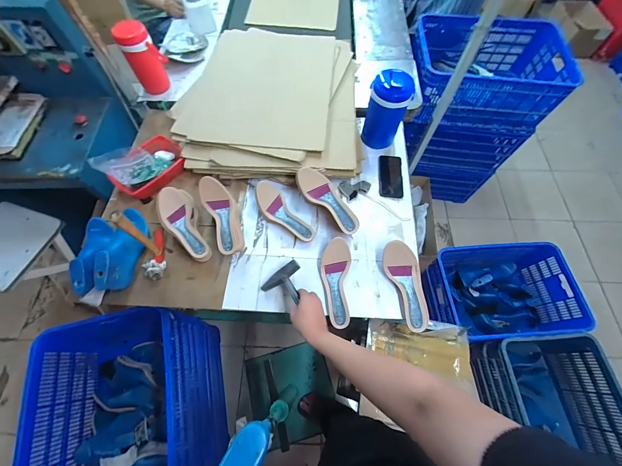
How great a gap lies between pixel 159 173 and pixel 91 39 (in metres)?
0.511

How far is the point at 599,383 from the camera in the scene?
1171 mm

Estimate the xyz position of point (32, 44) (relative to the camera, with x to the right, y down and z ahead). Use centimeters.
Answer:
(-90.0, -60.8, 87.7)

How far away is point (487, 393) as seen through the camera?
1268 millimetres

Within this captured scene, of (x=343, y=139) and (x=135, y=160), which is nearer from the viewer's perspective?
(x=135, y=160)

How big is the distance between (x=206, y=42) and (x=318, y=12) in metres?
0.634

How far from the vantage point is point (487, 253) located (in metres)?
1.443

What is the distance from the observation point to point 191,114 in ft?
2.913

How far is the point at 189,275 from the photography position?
2.611 ft

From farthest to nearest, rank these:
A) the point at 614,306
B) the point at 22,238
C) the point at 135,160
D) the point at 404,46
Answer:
the point at 614,306, the point at 404,46, the point at 22,238, the point at 135,160

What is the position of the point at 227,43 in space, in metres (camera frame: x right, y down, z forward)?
(-0.335, -0.765, 1.094)

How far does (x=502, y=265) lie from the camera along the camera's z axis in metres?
1.439

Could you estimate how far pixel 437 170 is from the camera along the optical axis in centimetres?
157.9

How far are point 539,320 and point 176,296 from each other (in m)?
1.797

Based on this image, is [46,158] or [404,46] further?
[404,46]

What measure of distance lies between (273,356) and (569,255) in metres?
2.033

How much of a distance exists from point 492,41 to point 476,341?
1.542 metres

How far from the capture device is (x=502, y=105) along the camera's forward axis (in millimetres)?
1206

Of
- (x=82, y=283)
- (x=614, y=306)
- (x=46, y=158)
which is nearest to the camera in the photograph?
(x=82, y=283)

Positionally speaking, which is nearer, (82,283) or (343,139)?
(82,283)

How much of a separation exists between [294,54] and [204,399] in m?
1.410

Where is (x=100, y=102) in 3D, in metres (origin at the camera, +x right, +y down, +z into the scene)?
(-0.781, -0.484, 1.009)

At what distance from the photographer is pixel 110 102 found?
1031 mm
